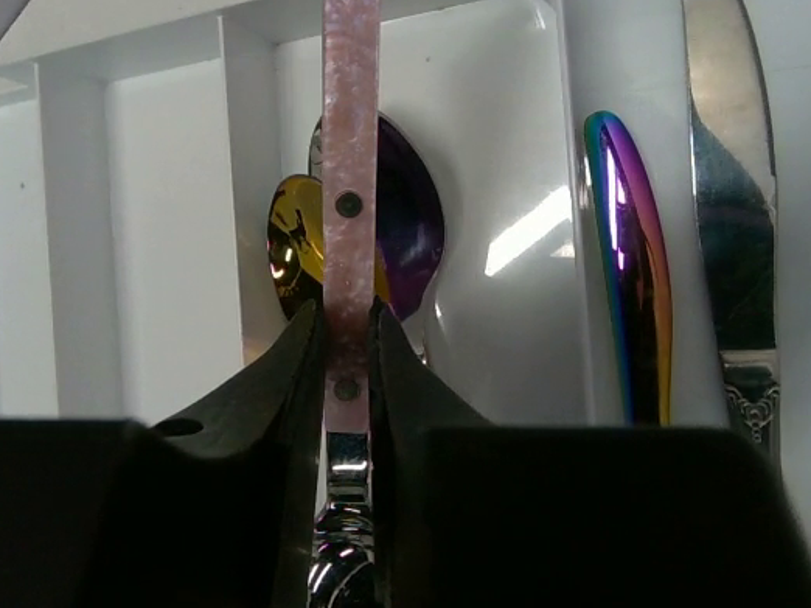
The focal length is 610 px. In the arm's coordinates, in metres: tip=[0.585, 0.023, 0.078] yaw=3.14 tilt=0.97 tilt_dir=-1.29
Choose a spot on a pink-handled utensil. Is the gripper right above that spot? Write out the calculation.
Pink-handled utensil: at (351, 101)
Spot straight below the gripper: (419, 305)
Offset right in the image ~ 0.010 m (measured in the arm's xy plane; from this camera angle, the point appears left of the landing spot)
Offset up in the image ~ 0.047 m
Image right, in the arm's axes = (cos(yaw), sin(yaw)) = (cos(3.14), sin(3.14)) = (-1.000, 0.002)
Image up, in the arm's axes = (-sin(yaw), cos(yaw)) = (-0.002, -1.000)
Move = offset right * image right + offset up * image up = 0.010 * (-1.000, 0.002) + 0.047 * (-0.002, -1.000) = (-0.010, -0.047) m
Target = tip + move = (0.585, 0.023) + (-0.010, -0.047) = (0.575, -0.024) m
Length of the move = sqrt((-0.010)**2 + (-0.047)**2) = 0.048 m
Lined up (within 0.02 m)? 0.048 >= 0.02, so no
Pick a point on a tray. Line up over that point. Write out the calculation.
Tray: at (244, 87)
Spot straight below the gripper: (419, 305)
Offset right in the image ~ -0.054 m
Offset up in the image ~ 0.072 m
Image right, in the arm's axes = (cos(yaw), sin(yaw)) = (cos(3.14), sin(3.14)) = (-1.000, 0.002)
Image up, in the arm's axes = (-sin(yaw), cos(yaw)) = (-0.002, -1.000)
Move = offset right * image right + offset up * image up = -0.054 * (-1.000, 0.002) + 0.072 * (-0.002, -1.000) = (0.054, -0.072) m
Target = tip + move = (0.585, 0.023) + (0.054, -0.072) = (0.639, -0.049) m
Length of the move = sqrt(0.054**2 + (-0.072)**2) = 0.090 m
Already lined up (within 0.02 m)? 0.090 >= 0.02, so no
